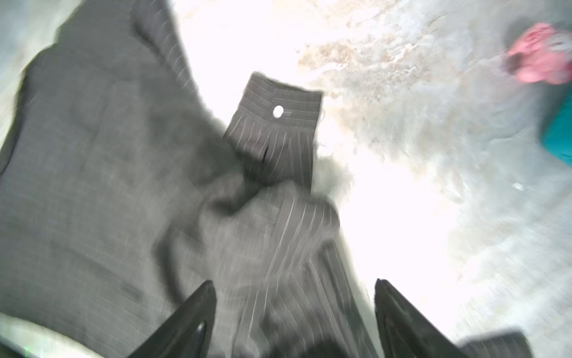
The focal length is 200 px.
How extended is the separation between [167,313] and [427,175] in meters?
0.342

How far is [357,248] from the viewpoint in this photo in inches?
10.00

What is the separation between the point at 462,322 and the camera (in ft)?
0.808

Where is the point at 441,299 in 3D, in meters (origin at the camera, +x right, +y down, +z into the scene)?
(0.184, 0.143, 0.248)

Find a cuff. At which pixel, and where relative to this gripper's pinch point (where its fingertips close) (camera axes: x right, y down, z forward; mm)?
(278,124), offset (-17, -113, 166)

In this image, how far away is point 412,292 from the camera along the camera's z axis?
25.0 centimetres

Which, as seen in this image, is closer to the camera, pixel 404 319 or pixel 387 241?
pixel 404 319

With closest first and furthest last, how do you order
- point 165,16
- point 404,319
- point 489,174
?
1. point 404,319
2. point 489,174
3. point 165,16

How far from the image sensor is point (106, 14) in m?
0.280

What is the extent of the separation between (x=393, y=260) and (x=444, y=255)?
6.3 centimetres

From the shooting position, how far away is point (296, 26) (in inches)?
10.53

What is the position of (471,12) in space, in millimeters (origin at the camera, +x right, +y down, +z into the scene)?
(228, -197, 257)

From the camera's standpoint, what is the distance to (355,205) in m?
0.255

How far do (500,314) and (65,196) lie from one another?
57.8cm

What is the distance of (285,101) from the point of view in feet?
0.854

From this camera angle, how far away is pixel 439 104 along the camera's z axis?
0.834 feet

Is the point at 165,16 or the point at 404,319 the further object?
the point at 165,16

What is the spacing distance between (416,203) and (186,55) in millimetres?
352
